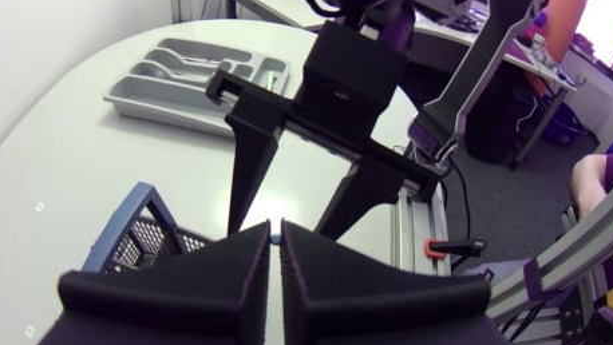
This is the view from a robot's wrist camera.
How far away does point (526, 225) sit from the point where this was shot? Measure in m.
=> 1.449 m
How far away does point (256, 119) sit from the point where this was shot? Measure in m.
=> 0.174 m
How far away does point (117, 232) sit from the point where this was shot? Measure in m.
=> 0.194 m
